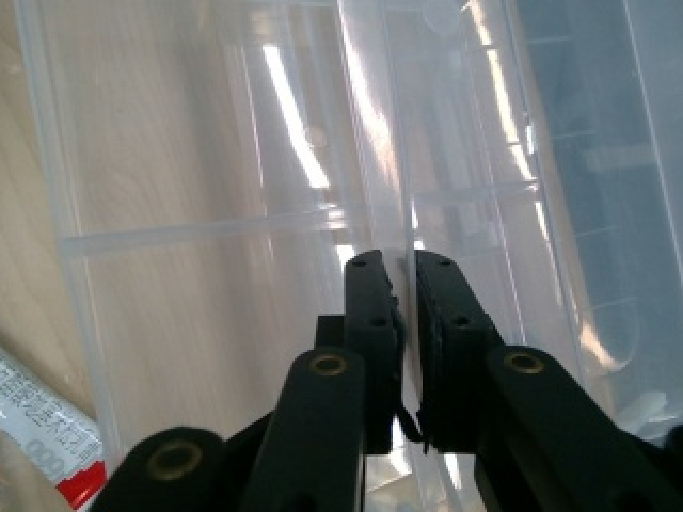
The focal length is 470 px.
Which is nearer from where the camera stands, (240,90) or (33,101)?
(33,101)

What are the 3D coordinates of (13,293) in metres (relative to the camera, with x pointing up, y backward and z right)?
(-0.018, -0.234, -0.162)

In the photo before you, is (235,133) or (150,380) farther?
(235,133)

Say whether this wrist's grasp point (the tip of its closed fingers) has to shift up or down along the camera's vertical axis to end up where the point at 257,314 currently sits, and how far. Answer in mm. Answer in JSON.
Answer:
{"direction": "down", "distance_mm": 28}

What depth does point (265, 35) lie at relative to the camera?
0.292m

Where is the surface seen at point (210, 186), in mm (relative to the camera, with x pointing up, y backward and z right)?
(40, -272, -76)

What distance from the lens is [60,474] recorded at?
232 mm

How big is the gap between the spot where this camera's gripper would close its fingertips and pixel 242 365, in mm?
180

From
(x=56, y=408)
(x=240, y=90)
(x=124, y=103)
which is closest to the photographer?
(x=56, y=408)

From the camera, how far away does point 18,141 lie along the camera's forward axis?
0.241 metres

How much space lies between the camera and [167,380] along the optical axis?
0.831ft

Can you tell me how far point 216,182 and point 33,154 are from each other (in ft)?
0.301

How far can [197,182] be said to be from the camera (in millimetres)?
270

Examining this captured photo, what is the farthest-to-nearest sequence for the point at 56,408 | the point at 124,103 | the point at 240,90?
the point at 240,90 → the point at 124,103 → the point at 56,408

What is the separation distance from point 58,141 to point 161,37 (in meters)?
0.084

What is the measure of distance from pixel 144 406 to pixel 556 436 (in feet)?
0.787

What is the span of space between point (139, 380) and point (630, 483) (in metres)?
0.247

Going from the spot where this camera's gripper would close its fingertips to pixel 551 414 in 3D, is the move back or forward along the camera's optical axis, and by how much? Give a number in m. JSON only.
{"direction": "back", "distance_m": 0.054}

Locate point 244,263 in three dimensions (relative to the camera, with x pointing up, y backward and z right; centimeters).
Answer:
(-0.4, -27.5, -5.7)

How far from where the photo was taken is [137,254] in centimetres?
25.5

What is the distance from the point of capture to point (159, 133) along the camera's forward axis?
10.46 inches

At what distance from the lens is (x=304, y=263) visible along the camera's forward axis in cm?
28.4

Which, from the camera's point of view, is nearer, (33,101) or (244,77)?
(33,101)

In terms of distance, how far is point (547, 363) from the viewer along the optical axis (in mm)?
69

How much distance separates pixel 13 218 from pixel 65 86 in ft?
0.247

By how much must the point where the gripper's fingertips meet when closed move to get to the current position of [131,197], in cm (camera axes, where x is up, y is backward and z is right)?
(3.9, -14.5, -12.8)

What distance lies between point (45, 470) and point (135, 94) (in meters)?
0.200
